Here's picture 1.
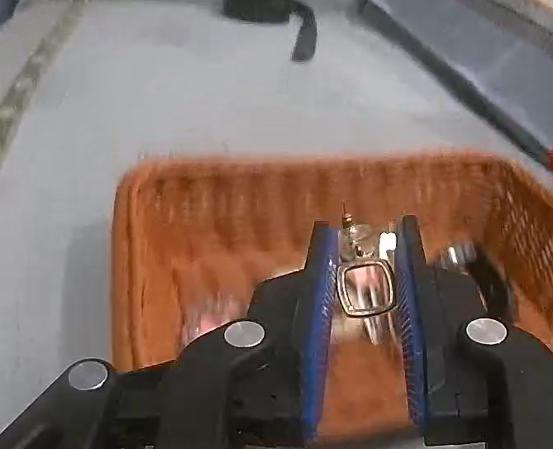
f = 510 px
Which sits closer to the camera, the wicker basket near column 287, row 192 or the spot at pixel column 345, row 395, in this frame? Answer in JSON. {"estimate": "spot at pixel column 345, row 395"}
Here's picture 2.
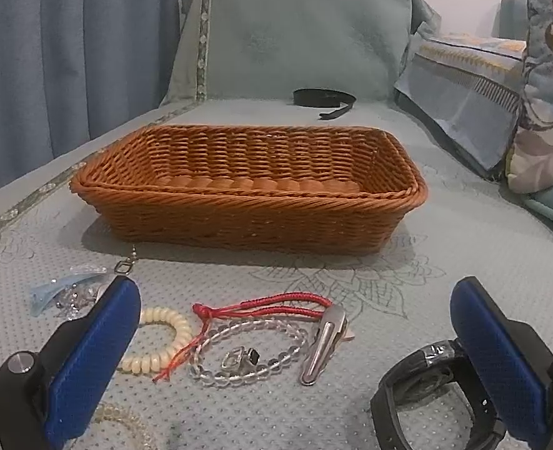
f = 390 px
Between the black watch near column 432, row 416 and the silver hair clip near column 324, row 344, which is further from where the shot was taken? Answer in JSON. {"estimate": "silver hair clip"}
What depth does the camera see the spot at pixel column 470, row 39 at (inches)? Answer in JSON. {"estimate_in": 30.5}
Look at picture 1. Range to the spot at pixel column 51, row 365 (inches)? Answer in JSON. {"estimate_in": 10.2}
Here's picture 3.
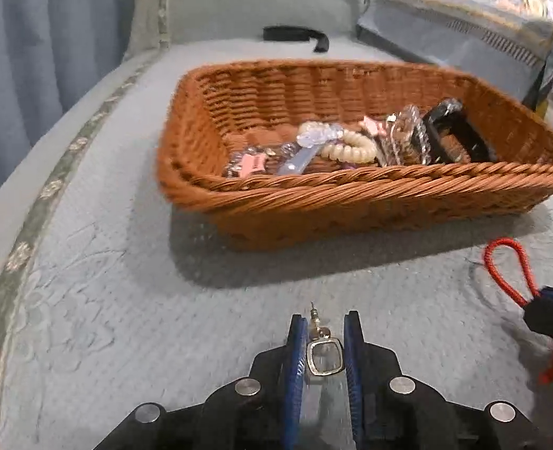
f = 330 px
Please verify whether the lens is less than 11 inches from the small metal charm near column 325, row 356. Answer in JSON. {"estimate": true}
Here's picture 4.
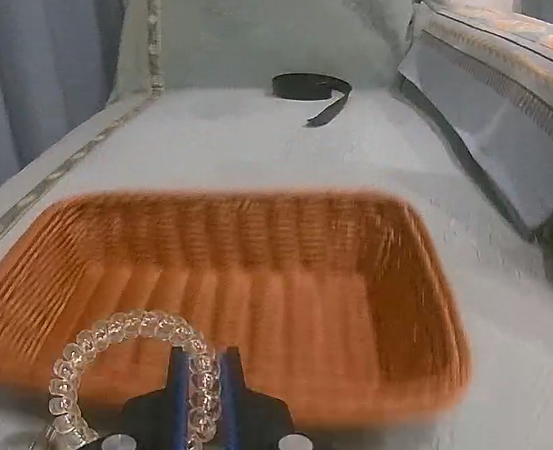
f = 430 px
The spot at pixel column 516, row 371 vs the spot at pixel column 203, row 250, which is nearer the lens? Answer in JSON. {"estimate": "spot at pixel column 516, row 371"}
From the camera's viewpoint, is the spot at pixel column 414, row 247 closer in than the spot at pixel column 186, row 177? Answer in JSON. {"estimate": true}
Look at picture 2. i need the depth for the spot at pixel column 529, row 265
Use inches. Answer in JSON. {"estimate_in": 11.6}
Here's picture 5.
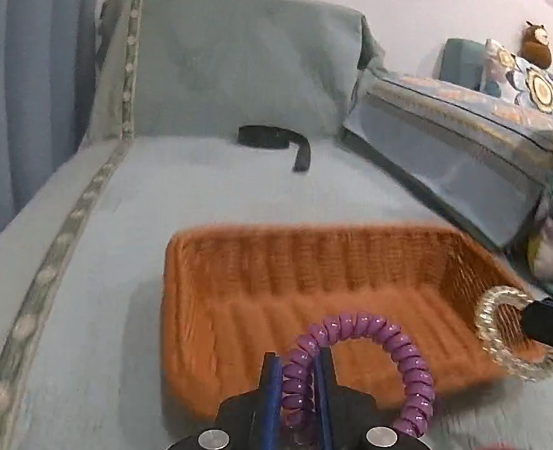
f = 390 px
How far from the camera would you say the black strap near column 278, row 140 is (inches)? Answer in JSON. {"estimate_in": 39.2}
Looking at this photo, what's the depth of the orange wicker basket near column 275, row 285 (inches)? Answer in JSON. {"estimate_in": 13.5}
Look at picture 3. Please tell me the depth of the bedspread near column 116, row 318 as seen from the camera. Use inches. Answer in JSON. {"estimate_in": 5.8}
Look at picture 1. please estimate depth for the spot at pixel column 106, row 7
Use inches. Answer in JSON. {"estimate_in": 34.4}
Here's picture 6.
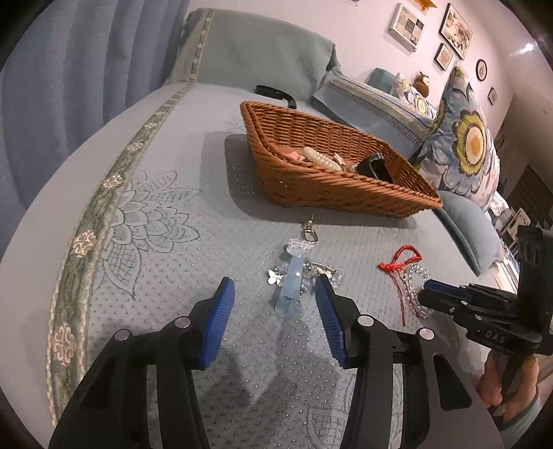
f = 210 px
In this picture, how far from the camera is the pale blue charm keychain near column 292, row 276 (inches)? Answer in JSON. {"estimate_in": 5.6}
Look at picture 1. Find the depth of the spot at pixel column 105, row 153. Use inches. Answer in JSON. {"estimate_in": 17.2}
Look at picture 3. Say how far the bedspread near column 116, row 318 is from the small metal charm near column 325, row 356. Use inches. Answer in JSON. {"estimate_in": 4.2}
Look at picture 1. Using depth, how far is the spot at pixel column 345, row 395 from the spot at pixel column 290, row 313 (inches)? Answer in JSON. {"estimate_in": 7.0}
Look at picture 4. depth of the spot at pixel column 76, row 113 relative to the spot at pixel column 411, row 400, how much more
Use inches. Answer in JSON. {"estimate_in": 29.7}
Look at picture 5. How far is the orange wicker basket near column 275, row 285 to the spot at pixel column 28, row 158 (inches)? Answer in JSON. {"estimate_in": 24.3}
